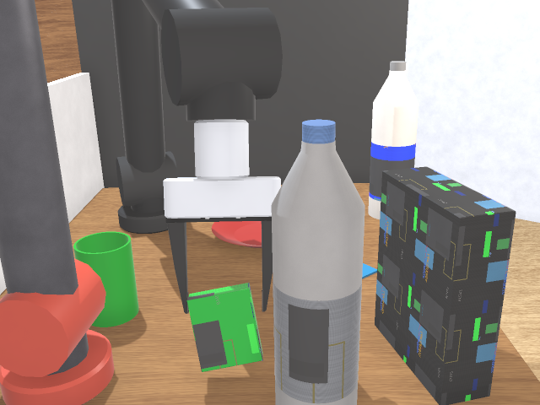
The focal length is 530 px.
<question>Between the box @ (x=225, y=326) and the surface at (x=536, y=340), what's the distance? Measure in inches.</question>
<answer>64.5 inches.</answer>
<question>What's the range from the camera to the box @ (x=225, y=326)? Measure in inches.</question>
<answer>23.6 inches.</answer>
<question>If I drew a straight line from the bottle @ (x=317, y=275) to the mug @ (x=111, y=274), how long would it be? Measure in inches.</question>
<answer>13.7 inches.</answer>
